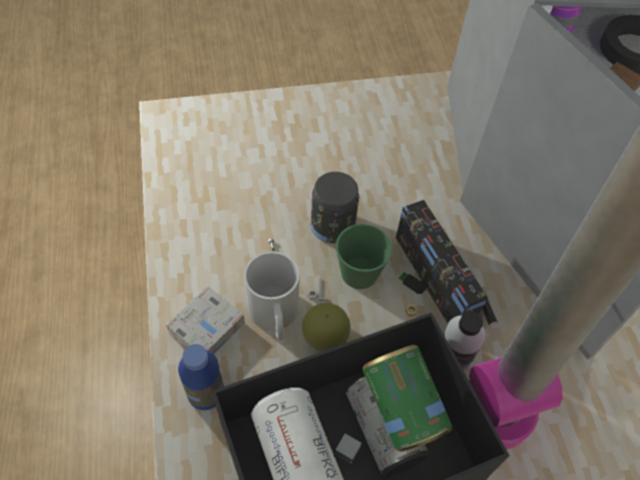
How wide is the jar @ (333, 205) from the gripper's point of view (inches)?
2.7 inches
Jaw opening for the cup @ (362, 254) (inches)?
3.2 inches
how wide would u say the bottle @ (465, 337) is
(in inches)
1.9 inches
